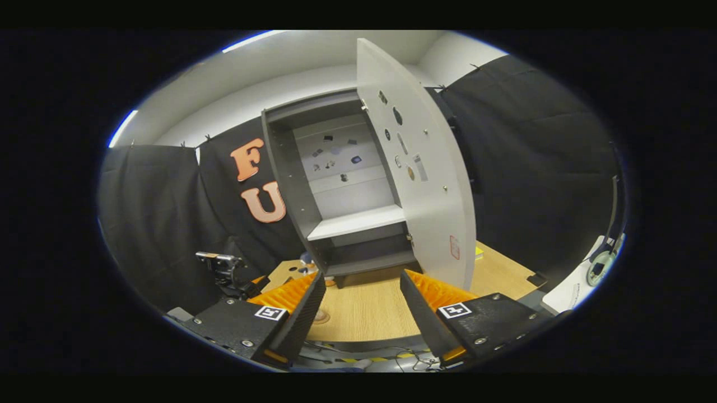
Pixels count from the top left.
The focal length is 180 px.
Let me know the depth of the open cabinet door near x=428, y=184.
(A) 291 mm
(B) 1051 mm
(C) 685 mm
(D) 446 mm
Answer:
A
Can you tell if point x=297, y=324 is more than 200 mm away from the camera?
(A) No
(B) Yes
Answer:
A
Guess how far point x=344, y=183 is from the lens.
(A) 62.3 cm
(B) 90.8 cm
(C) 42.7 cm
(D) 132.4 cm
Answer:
B
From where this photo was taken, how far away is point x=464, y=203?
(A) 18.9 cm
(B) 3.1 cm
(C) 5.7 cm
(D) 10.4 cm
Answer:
A
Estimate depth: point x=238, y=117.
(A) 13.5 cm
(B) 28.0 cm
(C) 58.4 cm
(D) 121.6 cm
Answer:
D
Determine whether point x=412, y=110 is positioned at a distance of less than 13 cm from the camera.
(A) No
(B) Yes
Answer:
A
